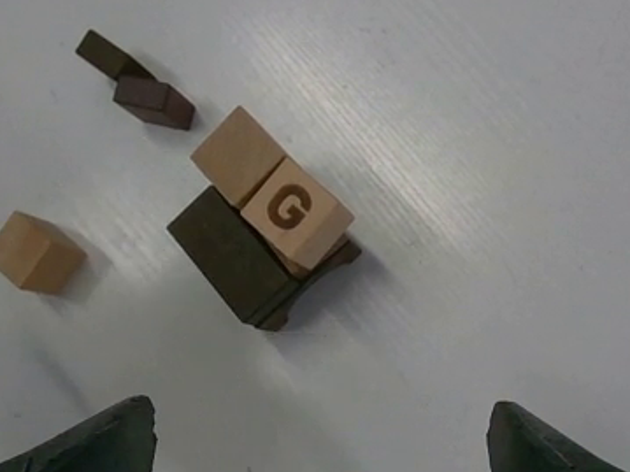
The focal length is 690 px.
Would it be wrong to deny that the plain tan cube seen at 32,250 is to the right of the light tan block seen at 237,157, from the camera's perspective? no
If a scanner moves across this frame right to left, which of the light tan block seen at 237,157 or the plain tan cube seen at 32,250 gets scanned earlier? the light tan block
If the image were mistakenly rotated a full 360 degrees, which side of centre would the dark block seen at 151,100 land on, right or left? left
